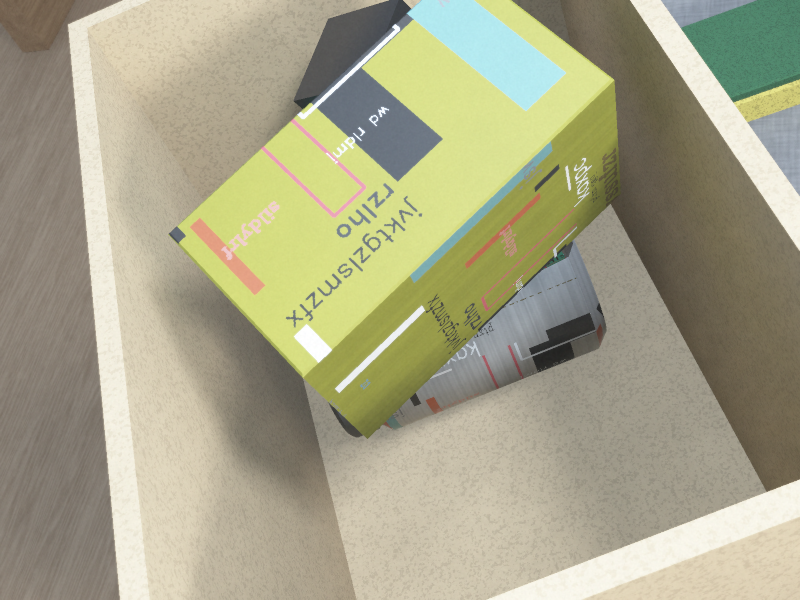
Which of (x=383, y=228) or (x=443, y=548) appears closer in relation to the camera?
(x=383, y=228)

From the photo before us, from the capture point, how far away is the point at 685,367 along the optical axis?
52.2 centimetres

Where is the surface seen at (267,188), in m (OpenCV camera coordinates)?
(-0.040, -0.034, 0.336)

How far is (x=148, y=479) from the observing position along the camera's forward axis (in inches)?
12.32

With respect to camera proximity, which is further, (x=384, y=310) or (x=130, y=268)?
(x=130, y=268)

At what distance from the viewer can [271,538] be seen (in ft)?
1.34

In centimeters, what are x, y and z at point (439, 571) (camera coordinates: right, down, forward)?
(1.8, 12.1, 50.0)

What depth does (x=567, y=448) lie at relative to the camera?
516 mm

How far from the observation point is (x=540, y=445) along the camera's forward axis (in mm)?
521

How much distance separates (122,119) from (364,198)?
15.5cm

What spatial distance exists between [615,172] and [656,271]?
0.531 ft

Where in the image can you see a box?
(412, 200)

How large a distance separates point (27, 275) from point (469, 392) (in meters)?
1.32

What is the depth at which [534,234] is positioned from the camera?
0.36m

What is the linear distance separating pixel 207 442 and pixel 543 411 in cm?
20.2

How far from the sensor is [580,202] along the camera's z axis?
1.229 feet

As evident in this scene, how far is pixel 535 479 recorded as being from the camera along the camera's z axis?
512mm

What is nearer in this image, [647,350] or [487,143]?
[487,143]
